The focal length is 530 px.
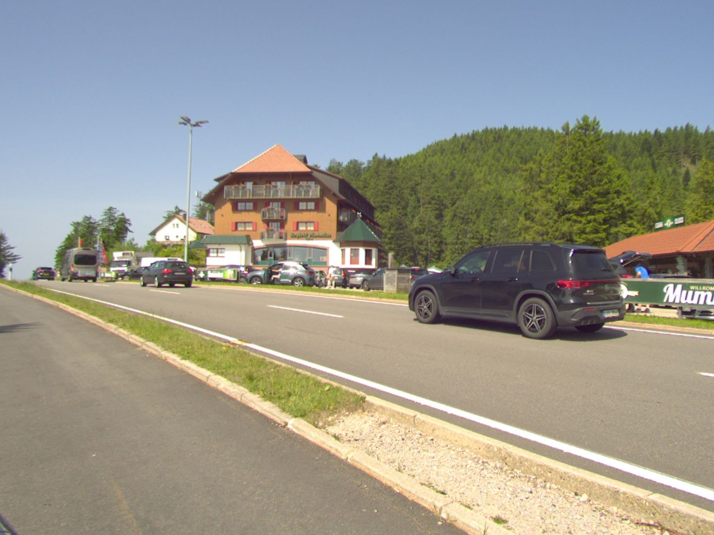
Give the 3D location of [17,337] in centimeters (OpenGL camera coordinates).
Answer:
(-623, -124, -1039)

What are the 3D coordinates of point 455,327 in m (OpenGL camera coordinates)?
(1.98, -1.17, -10.60)

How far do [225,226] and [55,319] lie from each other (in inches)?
2624

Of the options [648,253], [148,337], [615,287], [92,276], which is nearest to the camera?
[615,287]

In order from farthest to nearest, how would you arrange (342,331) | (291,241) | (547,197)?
(291,241) > (547,197) > (342,331)

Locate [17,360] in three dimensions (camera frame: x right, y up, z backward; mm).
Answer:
(-4830, -1286, -8077)

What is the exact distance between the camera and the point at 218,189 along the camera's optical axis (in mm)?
77509

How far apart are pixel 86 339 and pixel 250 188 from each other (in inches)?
2698

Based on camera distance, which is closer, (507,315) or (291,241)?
(507,315)

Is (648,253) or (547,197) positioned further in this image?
(547,197)

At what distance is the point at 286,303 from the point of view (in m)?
17.7

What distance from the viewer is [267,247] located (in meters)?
77.4

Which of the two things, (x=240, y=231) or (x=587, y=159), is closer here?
(x=587, y=159)

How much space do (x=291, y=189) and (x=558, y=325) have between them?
226 feet

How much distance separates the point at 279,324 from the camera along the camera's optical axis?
11.7 m

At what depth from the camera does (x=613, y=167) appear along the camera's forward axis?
65.0 metres

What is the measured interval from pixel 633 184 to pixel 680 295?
61.1 m

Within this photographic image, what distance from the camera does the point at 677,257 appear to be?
3717 centimetres

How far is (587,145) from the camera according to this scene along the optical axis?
6153 cm

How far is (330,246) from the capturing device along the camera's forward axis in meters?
75.7

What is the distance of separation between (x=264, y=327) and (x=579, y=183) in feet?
190

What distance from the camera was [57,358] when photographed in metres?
8.11

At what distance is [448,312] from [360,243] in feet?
204
